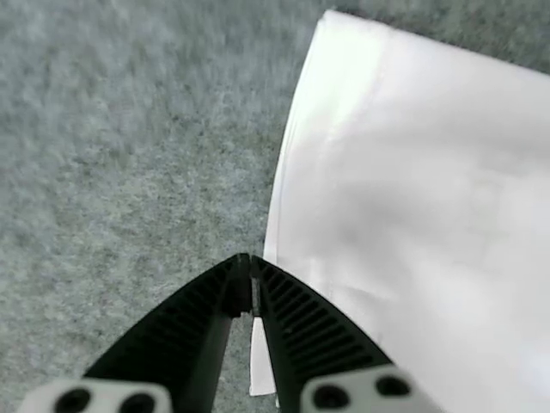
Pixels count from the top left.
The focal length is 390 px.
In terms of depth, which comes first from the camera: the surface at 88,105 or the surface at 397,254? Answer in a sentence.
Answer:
The surface at 88,105 is in front.
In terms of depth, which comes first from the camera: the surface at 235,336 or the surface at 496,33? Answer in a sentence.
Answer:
The surface at 496,33 is in front.
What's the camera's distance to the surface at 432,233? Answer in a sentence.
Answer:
It's roughly 5.5 inches from the lens.
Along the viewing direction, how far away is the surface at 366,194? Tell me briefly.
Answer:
Roughly 5.3 inches.
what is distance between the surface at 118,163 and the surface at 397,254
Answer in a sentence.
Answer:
I get 4.1 inches.
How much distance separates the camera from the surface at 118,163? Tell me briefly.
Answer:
About 5.1 inches.
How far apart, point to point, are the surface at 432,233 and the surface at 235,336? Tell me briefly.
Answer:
Estimated: 3.4 inches.
